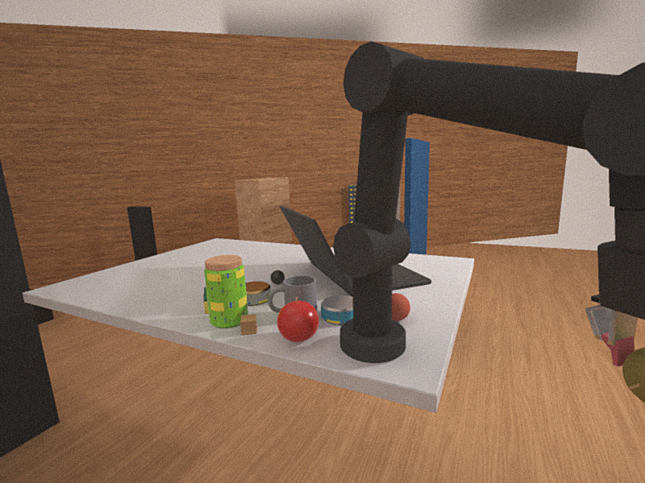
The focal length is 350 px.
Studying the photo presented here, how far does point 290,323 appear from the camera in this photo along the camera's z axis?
24.45 inches

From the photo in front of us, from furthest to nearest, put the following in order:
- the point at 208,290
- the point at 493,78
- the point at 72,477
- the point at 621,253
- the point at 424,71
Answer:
the point at 72,477, the point at 208,290, the point at 424,71, the point at 493,78, the point at 621,253

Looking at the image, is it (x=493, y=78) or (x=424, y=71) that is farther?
(x=424, y=71)

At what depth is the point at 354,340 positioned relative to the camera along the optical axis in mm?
581

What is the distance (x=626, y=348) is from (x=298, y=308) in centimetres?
44.9

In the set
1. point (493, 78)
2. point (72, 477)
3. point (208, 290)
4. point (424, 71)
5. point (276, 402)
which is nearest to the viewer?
point (493, 78)

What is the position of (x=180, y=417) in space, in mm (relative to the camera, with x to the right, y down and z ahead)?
(-668, 826, 1646)

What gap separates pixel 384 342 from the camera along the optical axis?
1.874 ft

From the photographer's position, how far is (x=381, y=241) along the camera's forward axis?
539mm

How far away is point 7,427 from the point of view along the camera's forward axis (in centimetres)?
146.1

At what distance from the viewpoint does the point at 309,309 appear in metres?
0.639

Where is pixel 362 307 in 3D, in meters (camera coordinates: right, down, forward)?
(0.066, 0.111, 0.584)

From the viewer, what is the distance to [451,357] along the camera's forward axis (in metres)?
2.068

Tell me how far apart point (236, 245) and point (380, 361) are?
3.427ft

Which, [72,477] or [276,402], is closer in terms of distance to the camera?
[72,477]

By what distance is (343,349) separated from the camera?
0.606 meters

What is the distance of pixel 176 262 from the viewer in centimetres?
124.2

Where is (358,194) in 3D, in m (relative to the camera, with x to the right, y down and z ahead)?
(0.056, -0.074, 0.550)

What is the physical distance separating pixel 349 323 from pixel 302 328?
88 millimetres

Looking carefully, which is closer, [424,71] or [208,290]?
[424,71]

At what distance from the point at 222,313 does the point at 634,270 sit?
63.1 cm

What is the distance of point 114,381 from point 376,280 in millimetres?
1993

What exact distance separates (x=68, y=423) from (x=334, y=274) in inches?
62.75
